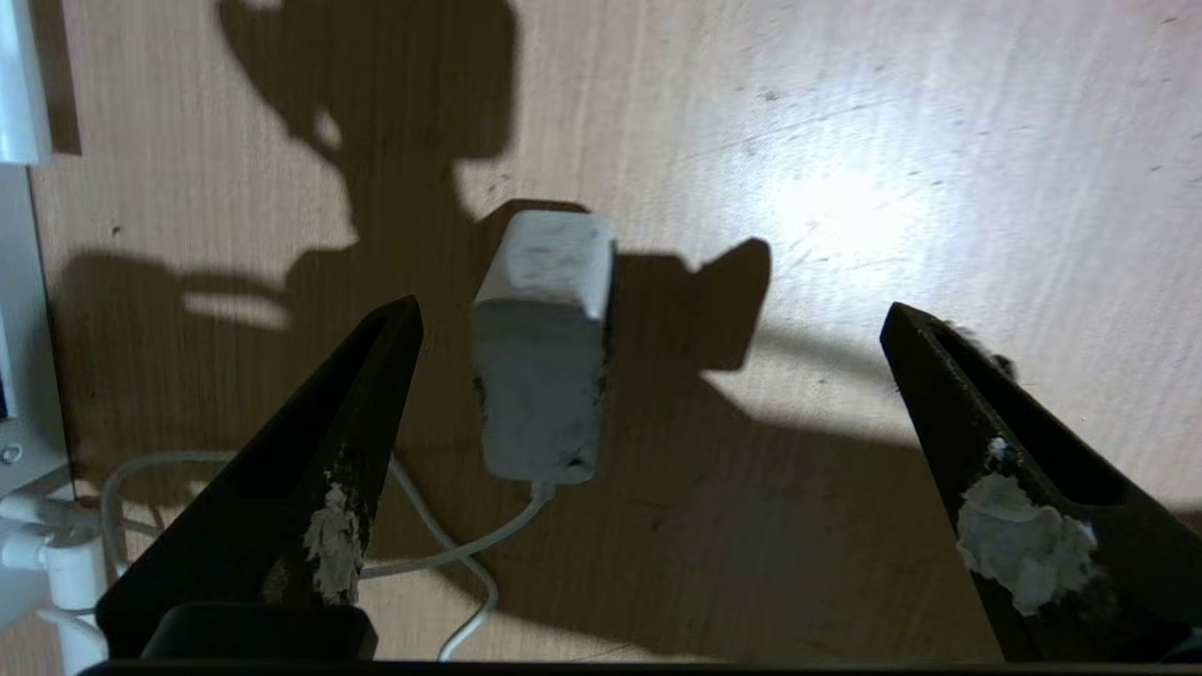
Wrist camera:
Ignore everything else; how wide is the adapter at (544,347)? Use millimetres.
30 mm.
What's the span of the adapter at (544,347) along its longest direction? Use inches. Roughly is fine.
3 in.
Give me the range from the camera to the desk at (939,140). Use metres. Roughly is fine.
0.17 m.
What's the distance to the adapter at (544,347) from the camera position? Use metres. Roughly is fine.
0.14 m.
